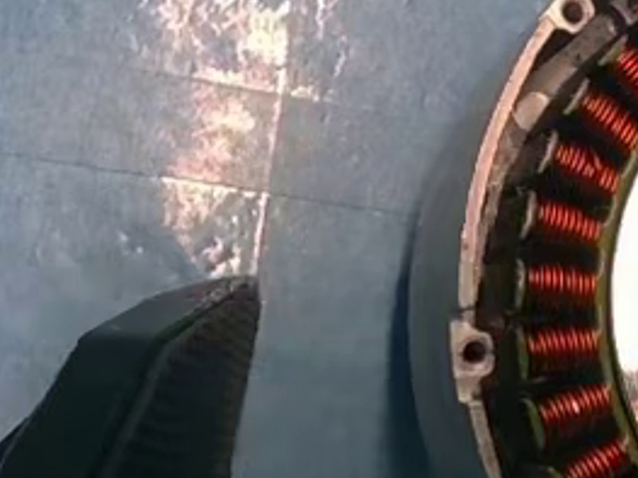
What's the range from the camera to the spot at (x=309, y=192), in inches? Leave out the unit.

4.9

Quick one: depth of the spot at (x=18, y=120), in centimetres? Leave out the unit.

11.9

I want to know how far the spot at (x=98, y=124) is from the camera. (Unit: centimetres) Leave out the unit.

12.1

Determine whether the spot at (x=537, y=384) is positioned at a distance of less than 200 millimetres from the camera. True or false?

true

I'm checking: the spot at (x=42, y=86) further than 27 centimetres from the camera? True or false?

false

